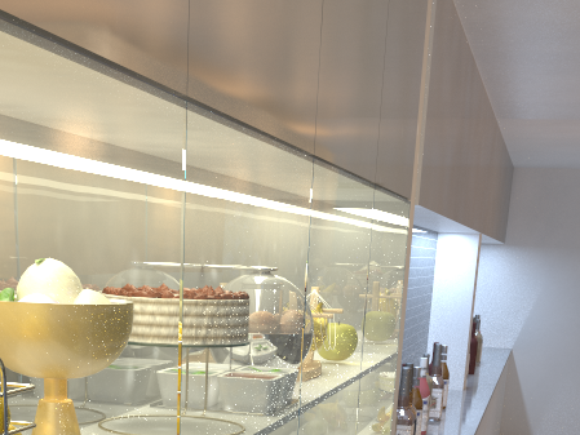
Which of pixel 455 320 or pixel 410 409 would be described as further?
pixel 455 320

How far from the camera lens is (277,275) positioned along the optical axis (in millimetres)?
872

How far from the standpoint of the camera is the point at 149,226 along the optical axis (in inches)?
23.2

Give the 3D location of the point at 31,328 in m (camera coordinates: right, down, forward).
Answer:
(-0.11, 0.04, 0.45)

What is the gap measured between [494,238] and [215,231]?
365 centimetres

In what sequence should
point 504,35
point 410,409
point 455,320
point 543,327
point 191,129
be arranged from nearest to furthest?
point 191,129 → point 410,409 → point 504,35 → point 455,320 → point 543,327

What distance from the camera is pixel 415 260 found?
2.97m

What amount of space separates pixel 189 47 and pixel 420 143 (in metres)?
1.19

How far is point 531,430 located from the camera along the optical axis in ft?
17.3

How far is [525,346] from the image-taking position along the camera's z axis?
17.4 feet

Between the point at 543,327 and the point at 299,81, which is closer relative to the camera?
the point at 299,81

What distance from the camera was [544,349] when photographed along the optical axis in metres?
5.29

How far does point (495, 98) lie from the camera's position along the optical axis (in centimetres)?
318

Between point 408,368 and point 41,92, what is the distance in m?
1.73

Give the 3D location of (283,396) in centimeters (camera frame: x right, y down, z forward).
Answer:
(0, 15, 91)

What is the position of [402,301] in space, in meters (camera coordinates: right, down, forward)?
(0.18, 0.13, 1.76)

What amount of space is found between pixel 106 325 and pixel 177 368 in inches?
4.5

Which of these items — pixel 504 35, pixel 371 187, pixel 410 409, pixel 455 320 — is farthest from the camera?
pixel 455 320

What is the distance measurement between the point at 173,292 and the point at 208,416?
0.11 metres

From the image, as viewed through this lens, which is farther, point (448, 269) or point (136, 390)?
point (448, 269)

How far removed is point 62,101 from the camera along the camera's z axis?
1.59 feet

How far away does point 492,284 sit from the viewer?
5357mm

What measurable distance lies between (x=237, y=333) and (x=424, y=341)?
268 cm
